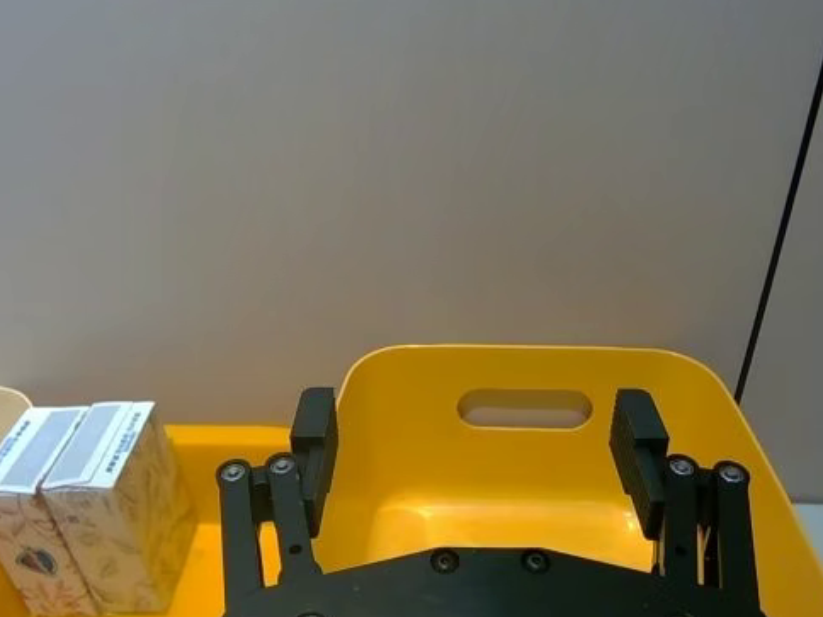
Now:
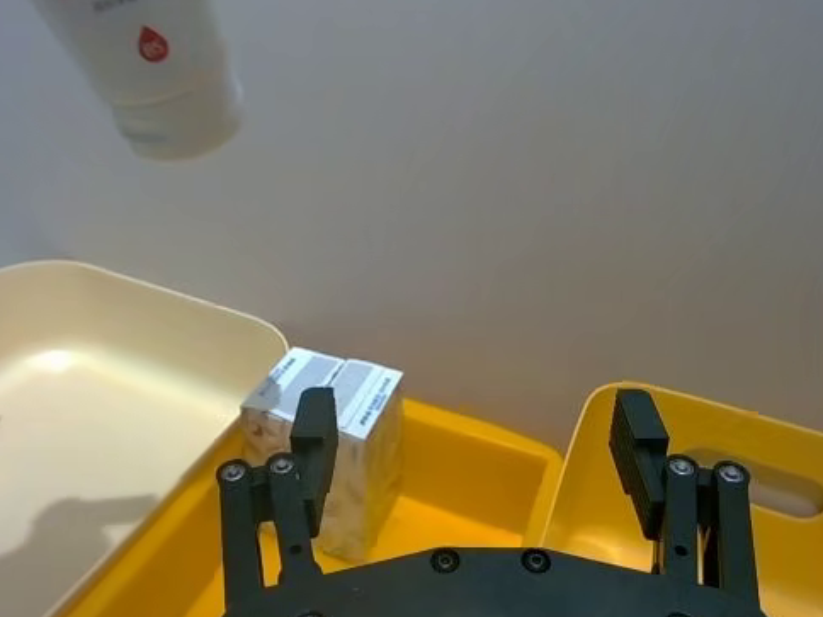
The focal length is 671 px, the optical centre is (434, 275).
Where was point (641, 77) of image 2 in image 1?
[300, 45]
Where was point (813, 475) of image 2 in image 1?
[573, 386]
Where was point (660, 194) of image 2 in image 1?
[356, 159]
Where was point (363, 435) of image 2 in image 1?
[109, 484]
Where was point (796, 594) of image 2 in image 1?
[590, 495]
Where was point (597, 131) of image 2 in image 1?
[276, 109]
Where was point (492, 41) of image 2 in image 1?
[138, 35]
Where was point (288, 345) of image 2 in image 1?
[28, 405]
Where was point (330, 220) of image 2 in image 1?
[34, 260]
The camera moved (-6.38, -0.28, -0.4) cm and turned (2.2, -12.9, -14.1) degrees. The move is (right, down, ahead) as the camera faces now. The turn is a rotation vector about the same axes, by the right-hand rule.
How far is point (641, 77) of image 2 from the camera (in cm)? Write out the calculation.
Match in image 1: (300, 45)
Lens distortion: small
Without the rotation = (300, 45) rotated by (-2.2, 12.9, 14.1) degrees = (507, 69)
Disparity in x = 507 − 641 = -134 px
Pixels from centre = 507 − 434 = 73 px
Depth = (focal length × move right − pixels from centre × move ahead) ÷ disparity = (671 × (-6.38) − 73 × (-0.4)) ÷ (-134) = (-4280.98 − (-29.2)) ÷ (-134) = -4251.78 ÷ (-134) = 31.7 cm
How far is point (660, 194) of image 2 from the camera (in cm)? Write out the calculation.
Match in image 1: (356, 159)
Lens distortion: small
Without the rotation = (356, 159) rotated by (-2.2, 12.9, 14.1) degrees = (534, 188)
Disparity in x = 534 − 660 = -126 px
Pixels from centre = 534 − 434 = 100 px
Depth = (focal length × move right − pixels from centre × move ahead) ÷ disparity = (671 × (-6.38) − 100 × (-0.4)) ÷ (-126) = (-4280.98 − (-40)) ÷ (-126) = -4240.98 ÷ (-126) = 33.7 cm
